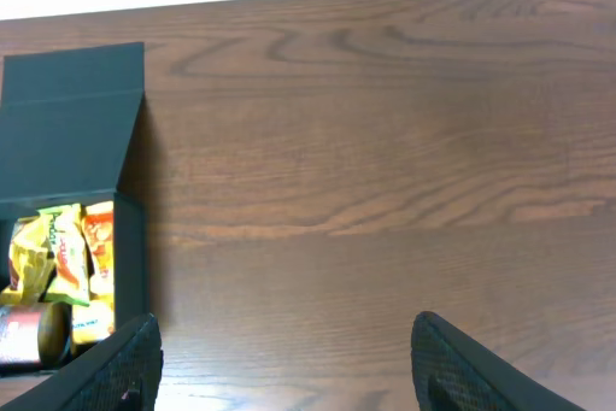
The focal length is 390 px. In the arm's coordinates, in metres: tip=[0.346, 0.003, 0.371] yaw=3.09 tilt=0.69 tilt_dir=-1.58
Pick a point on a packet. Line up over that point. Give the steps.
Packet: at (31, 262)
Going straight down, the gripper lands at: (293, 311)
Offset right in the image ≈ -0.293 m
Offset up in the image ≈ 0.051 m
Image right, in the arm's axes = (cos(yaw), sin(yaw)) = (cos(3.09), sin(3.09)) = (-0.999, 0.052)
Image up, in the arm's axes = (-sin(yaw), cos(yaw)) = (-0.052, -0.999)
Move = offset right × image right + offset up × image up = -0.293 × (-0.999, 0.052) + 0.051 × (-0.052, -0.999) = (0.290, -0.066) m
Target = tip + move = (0.346, 0.003) + (0.290, -0.066) = (0.636, -0.063) m
Distance to move = √(0.290² + (-0.066)²) = 0.297 m
Lined up already (within 0.02 m)? 0.297 ≥ 0.02, so no
